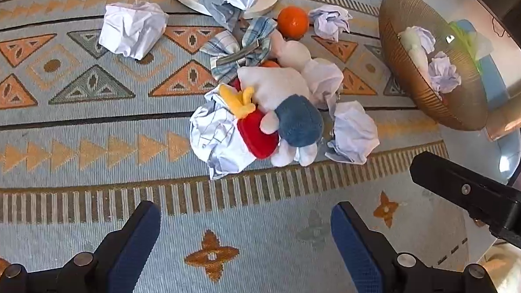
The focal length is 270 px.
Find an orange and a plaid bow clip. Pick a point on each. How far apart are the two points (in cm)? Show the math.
Orange: at (293, 23), depth: about 29.6 cm
Plaid bow clip: at (229, 54), depth: about 25.9 cm
Difference across the image: about 8.9 cm
Depth difference = 29.6 - 25.9 = 3.7 cm
Distance = sqrt(difference across the image^2 + depth difference^2) = sqrt(8.9^2 + 3.7^2) = 9.6 cm
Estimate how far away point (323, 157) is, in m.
0.271
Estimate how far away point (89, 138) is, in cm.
20.8
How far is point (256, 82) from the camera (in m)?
0.201
